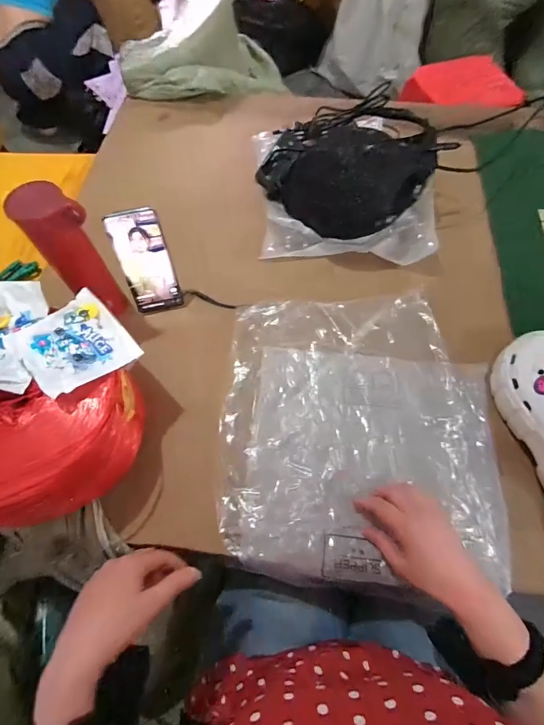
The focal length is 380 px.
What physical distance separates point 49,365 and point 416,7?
2.359 meters

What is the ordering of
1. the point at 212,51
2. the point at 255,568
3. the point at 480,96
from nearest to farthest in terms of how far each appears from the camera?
the point at 255,568 → the point at 212,51 → the point at 480,96

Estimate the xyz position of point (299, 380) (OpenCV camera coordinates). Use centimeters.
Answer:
(4.1, 2.7, 56.9)

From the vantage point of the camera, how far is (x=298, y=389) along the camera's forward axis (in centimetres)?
56.3

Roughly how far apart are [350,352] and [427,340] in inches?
4.90

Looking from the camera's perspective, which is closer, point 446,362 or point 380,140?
point 446,362

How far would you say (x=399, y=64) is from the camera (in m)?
1.962

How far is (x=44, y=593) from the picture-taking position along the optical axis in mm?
755

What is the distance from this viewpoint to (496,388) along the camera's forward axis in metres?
0.542

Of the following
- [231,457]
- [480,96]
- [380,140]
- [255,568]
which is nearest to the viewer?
[255,568]

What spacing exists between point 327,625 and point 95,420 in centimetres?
46.1

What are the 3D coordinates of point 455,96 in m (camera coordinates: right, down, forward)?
(0.648, -0.937, 1.327)

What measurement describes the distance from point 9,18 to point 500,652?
99.92 inches

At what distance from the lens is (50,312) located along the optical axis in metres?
0.475

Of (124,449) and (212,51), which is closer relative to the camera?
(124,449)

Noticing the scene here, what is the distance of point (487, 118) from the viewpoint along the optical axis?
0.862m

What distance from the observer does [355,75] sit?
6.995 ft

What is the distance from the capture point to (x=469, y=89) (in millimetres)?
1291

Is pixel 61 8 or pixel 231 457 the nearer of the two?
pixel 231 457

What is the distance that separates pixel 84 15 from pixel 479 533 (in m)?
2.526

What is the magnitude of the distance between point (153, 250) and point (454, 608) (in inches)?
23.08

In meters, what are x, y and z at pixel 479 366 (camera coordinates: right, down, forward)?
(0.310, 0.006, 0.563)

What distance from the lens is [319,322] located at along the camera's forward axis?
610 mm
